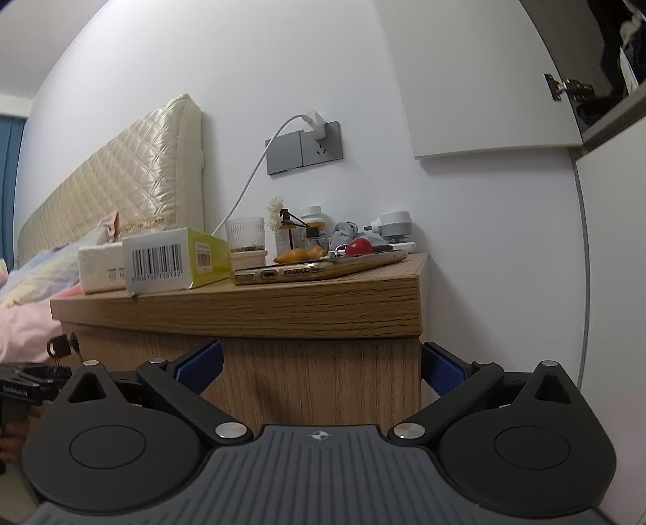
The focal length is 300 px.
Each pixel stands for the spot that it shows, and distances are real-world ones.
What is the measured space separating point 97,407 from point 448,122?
0.591 meters

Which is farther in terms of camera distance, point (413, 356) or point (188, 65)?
point (188, 65)

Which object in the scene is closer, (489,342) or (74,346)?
(74,346)

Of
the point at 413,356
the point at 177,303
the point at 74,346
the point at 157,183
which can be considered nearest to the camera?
the point at 413,356

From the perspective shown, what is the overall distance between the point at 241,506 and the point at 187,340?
0.149 m

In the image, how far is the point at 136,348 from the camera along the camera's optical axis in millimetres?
193

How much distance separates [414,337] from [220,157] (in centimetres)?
69.4

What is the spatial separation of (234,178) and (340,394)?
0.632m

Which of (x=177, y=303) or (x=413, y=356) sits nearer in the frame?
(x=413, y=356)

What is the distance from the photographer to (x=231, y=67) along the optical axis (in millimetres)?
643

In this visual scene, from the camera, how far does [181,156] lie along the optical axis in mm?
616

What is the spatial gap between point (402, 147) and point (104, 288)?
53.8 centimetres

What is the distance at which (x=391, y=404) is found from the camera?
12.7 cm

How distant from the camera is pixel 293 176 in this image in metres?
0.610

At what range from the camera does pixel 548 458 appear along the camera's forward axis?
0.123 ft

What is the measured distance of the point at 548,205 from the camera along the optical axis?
17.00 inches

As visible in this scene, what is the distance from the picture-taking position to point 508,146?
431mm

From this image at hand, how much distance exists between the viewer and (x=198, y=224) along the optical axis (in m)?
0.665

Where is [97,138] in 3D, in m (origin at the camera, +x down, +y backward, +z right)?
(-0.536, -0.880, -0.905)

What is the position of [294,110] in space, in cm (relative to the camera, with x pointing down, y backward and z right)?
(-35.3, -59.6, -6.0)

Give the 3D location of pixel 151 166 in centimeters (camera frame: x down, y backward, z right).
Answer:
(-24.8, -60.5, -40.4)

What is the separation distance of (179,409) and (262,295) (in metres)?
0.078

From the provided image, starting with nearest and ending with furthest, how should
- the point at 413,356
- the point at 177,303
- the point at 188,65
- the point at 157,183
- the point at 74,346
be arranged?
the point at 413,356 < the point at 177,303 < the point at 74,346 < the point at 157,183 < the point at 188,65
